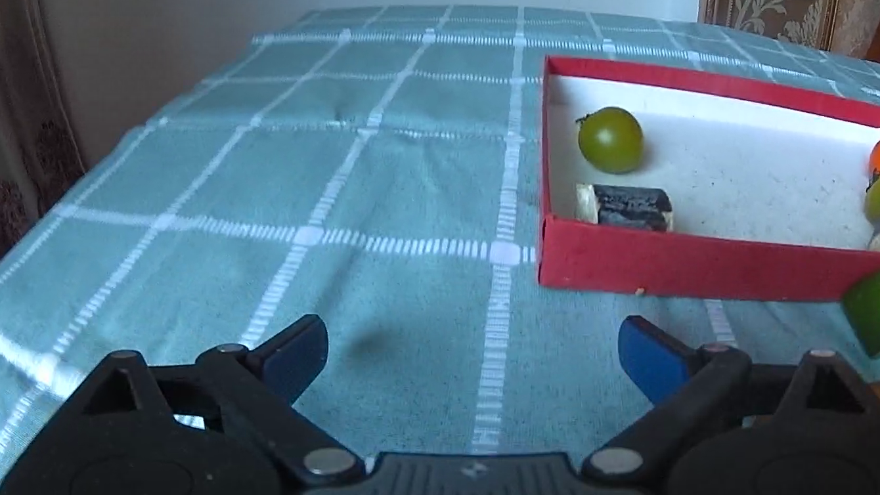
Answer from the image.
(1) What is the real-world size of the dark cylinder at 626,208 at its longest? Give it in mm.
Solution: About 38 millimetres.
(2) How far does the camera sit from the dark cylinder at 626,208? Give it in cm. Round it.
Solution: I'd estimate 18 centimetres.
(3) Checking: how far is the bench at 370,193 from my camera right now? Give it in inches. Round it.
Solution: About 10 inches.
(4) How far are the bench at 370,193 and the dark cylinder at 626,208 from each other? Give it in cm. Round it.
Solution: They're about 13 centimetres apart.
